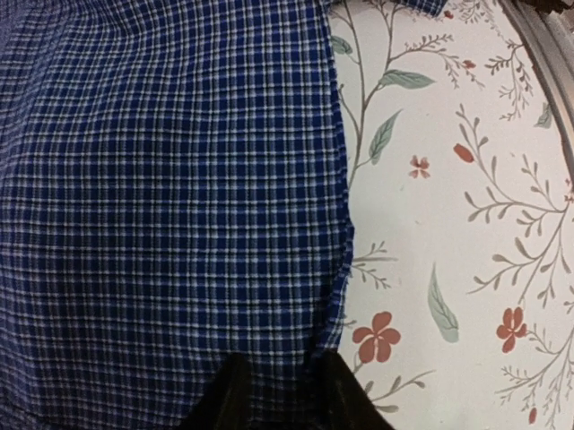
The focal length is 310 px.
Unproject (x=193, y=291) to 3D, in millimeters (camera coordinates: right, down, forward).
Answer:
(-29, 26, 93)

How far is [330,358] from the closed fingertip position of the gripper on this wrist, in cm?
2.1

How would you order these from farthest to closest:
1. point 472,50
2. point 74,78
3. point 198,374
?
1. point 472,50
2. point 74,78
3. point 198,374

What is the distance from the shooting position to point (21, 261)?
0.295ft

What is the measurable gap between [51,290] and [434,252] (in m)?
0.147

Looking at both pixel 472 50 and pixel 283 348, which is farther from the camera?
pixel 472 50

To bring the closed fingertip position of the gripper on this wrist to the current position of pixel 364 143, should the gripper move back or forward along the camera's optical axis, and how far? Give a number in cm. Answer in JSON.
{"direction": "forward", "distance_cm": 2.6}

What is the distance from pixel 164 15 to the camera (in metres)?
0.116

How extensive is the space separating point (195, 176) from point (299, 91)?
0.050m

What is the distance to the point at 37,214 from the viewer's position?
0.310 feet

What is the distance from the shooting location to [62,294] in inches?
3.53

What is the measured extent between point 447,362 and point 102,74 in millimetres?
188

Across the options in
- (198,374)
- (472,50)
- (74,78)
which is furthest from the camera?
(472,50)

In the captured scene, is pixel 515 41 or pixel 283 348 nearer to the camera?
pixel 283 348

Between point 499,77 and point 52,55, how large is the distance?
9.46 inches

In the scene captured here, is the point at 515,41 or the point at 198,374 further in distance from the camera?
the point at 515,41

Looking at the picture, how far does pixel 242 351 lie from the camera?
0.290 feet

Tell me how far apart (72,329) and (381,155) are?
137mm

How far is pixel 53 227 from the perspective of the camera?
0.094 meters

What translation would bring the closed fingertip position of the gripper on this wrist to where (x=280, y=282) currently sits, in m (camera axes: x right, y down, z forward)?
(-0.002, -0.029, 0.001)

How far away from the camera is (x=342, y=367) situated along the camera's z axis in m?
0.076

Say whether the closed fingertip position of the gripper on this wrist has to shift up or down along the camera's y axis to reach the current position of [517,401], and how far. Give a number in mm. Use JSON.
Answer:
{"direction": "down", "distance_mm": 32}

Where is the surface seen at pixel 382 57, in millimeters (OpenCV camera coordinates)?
(48, -75, 132)

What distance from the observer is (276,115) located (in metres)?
0.108

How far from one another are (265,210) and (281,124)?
0.032 metres

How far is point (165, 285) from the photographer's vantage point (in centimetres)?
9.4

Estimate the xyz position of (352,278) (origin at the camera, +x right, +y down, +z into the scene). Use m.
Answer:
(0.024, 0.024, 0.105)
